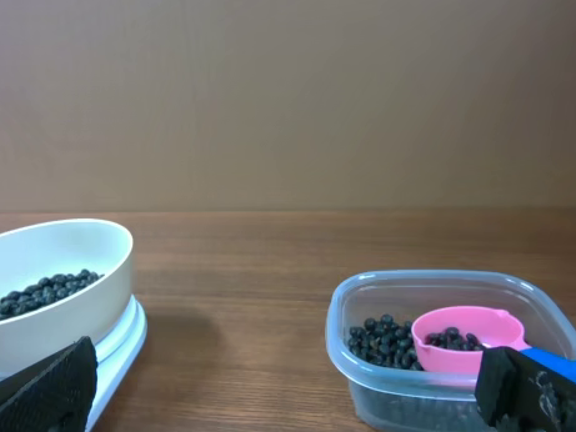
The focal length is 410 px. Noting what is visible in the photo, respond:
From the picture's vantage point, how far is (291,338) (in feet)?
1.231

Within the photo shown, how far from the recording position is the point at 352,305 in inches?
12.66

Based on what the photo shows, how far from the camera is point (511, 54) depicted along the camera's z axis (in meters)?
0.511

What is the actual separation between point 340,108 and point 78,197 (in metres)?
0.463

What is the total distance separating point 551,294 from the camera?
40.5cm

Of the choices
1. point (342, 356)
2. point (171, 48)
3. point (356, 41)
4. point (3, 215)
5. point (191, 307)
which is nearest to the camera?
point (342, 356)

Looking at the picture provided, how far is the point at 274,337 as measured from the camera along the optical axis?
379mm

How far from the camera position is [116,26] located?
0.561 metres

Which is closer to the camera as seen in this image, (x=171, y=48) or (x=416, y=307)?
(x=416, y=307)

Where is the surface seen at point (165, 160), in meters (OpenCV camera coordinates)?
(-0.192, -0.087, 0.639)

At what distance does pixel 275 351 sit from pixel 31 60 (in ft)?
1.836

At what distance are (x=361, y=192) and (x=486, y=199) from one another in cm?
18.5

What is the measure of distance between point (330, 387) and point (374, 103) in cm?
38.8

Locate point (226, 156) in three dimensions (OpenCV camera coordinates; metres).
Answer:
(-0.093, -0.091, 0.622)

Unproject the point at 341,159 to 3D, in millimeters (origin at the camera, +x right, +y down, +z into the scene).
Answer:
(80, -84, 600)

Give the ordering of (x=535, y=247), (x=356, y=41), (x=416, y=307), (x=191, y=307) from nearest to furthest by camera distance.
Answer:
(x=416, y=307) < (x=191, y=307) < (x=535, y=247) < (x=356, y=41)

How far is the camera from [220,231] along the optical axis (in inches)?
23.19

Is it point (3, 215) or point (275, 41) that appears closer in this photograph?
point (275, 41)

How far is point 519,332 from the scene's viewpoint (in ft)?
0.957

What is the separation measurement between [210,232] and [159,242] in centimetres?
7.2

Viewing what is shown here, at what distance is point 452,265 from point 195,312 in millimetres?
294

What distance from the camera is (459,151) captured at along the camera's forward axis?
1.881ft

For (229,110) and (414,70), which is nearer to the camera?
(414,70)
